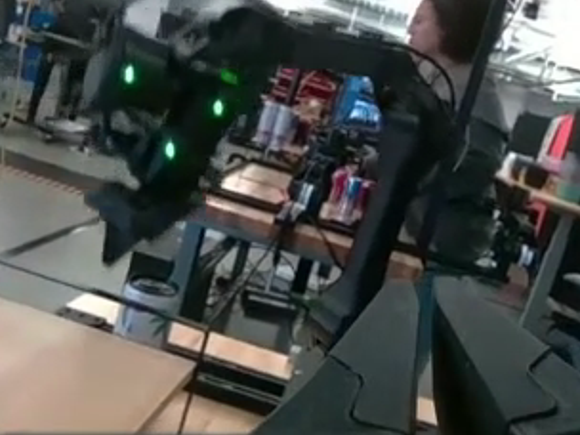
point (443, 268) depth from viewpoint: 198.2 centimetres.
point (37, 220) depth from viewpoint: 371.5 centimetres.
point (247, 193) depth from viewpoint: 205.1 centimetres.
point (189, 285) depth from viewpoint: 207.0 centimetres.
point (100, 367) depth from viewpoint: 51.0 centimetres.
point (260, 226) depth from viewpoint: 184.1 centimetres.
